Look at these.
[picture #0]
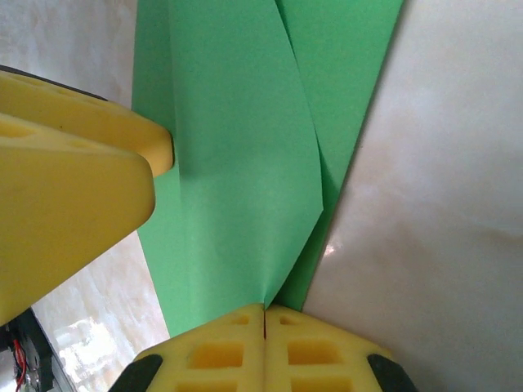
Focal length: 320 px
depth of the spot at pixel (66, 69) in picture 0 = 168 mm
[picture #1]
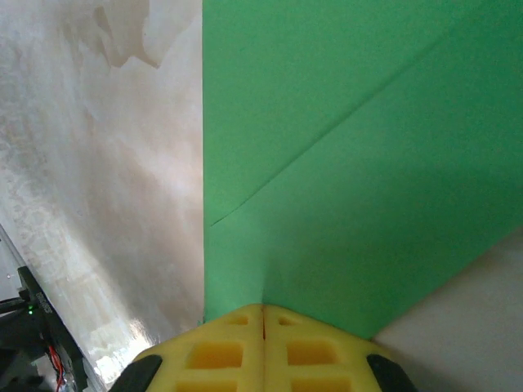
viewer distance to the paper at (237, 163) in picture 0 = 88 mm
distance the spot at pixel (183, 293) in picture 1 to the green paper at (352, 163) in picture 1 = 92 mm
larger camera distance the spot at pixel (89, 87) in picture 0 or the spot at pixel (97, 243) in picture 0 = the spot at pixel (89, 87) in picture 0
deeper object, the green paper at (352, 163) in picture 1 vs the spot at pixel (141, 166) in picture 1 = the spot at pixel (141, 166) in picture 1
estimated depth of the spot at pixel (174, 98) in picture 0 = 100 mm
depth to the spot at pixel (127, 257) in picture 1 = 160 mm
